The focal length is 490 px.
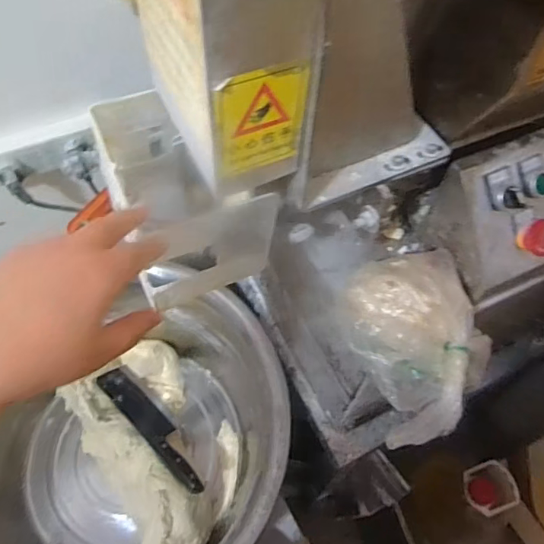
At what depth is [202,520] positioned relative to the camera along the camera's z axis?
85.3 cm

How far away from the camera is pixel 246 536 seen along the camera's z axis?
69.8 centimetres

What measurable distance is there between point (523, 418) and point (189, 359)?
0.754 metres

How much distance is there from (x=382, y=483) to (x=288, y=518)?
18.7cm

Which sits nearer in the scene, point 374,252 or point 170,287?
point 170,287

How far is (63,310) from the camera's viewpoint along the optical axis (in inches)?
9.99

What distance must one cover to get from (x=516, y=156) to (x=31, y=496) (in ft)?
3.291

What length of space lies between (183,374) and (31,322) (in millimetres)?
860

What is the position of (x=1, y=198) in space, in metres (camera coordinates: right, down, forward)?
(-0.436, -0.119, 0.768)

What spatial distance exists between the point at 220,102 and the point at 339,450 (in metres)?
0.628

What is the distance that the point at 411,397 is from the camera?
502mm

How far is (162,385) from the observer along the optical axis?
1009mm

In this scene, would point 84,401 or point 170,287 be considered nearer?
point 170,287

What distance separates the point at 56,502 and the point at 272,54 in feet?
3.193

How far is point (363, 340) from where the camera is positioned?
0.503 metres

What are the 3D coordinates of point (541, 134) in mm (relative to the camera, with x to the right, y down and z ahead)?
(292, -150, 526)

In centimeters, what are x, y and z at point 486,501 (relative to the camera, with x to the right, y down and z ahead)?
(44.6, 47.3, 105.5)

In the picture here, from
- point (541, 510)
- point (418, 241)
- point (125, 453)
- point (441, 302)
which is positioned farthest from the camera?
point (541, 510)

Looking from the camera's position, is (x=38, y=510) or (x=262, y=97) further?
(x=38, y=510)

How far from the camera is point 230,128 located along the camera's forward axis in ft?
1.077

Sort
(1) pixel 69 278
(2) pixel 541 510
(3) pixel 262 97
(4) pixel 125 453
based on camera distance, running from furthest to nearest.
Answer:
(2) pixel 541 510
(4) pixel 125 453
(3) pixel 262 97
(1) pixel 69 278

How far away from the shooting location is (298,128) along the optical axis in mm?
364

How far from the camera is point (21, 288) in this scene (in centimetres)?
25.2
